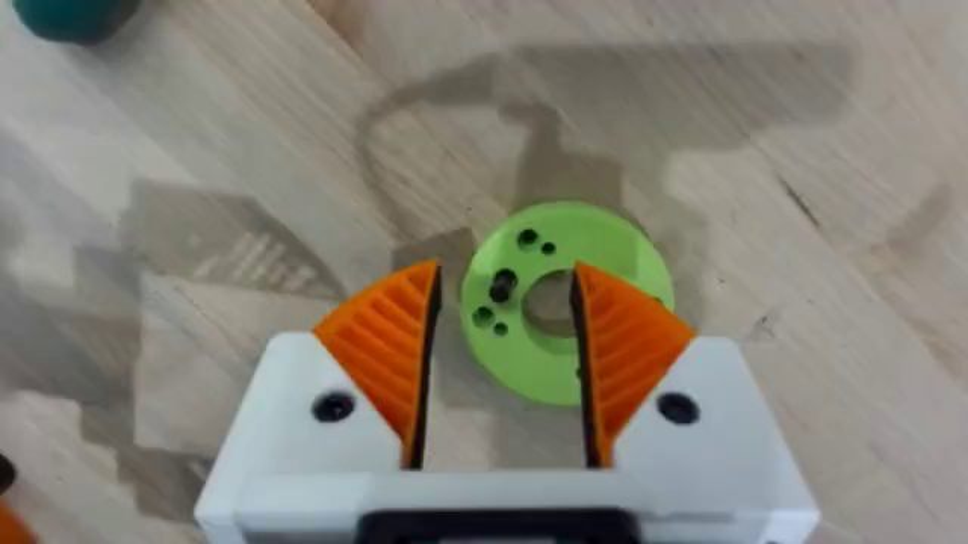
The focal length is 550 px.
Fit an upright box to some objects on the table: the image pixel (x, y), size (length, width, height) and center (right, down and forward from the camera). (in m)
green plastic disc: [539, 241], [0.083, 0.070, 0.029], [0.028, 0.009, 0.228] m

